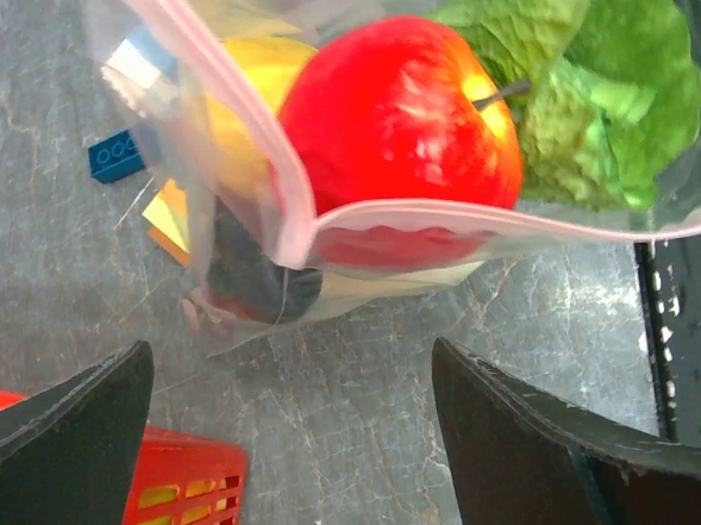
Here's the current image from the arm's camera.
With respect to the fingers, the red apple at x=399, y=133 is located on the right.
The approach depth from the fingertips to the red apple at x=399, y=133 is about 39 millimeters.
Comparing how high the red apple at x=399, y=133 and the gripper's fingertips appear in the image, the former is higher.
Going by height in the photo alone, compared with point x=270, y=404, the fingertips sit higher.
